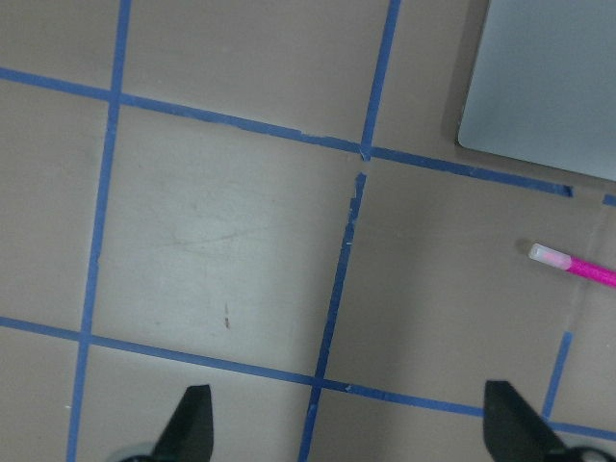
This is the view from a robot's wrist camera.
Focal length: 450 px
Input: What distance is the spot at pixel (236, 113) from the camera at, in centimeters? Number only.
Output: 42.5
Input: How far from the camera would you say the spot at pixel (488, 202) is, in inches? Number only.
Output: 17.2
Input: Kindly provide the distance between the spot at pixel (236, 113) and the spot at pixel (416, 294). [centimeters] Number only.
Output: 25.2
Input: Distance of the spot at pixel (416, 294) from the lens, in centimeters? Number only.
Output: 45.2
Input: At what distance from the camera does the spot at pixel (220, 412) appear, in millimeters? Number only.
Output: 472
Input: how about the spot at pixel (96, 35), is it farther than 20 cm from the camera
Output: Yep.
